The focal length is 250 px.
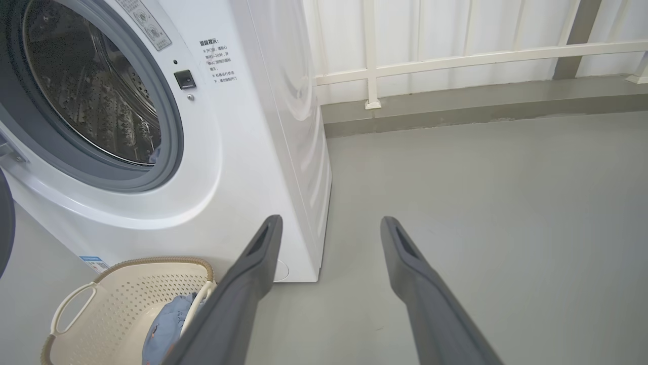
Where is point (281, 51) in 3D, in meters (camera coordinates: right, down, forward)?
(-0.065, -0.204, 0.385)

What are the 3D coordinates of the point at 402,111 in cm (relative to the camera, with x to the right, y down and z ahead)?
(33.4, -30.1, 105.2)

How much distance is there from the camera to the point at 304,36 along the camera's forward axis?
538 millimetres

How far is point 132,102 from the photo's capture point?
2.216 ft

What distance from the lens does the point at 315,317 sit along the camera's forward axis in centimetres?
49.9

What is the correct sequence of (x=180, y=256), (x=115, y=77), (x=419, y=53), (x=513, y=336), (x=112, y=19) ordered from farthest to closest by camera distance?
(x=419, y=53) > (x=115, y=77) > (x=180, y=256) > (x=513, y=336) > (x=112, y=19)

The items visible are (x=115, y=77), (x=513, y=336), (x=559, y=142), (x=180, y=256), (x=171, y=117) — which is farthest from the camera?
(x=559, y=142)

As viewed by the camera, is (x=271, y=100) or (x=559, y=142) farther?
(x=559, y=142)

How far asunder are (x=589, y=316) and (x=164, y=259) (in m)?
0.804

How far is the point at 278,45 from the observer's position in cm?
37.2

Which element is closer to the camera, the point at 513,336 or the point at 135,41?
the point at 135,41

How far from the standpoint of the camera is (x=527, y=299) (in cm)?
44.5

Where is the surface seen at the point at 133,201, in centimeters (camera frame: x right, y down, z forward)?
(-36.2, 3.6, 46.7)

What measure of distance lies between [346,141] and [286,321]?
0.743 metres

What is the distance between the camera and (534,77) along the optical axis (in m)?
1.083

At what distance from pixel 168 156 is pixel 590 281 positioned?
78.2 centimetres

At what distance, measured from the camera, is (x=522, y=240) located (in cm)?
54.3

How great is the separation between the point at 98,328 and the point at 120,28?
0.570 metres

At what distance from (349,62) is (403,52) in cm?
22.9

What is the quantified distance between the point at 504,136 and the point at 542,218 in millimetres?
408

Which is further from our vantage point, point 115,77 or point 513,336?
point 115,77

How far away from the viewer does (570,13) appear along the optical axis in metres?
0.882

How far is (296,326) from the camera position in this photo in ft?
1.613
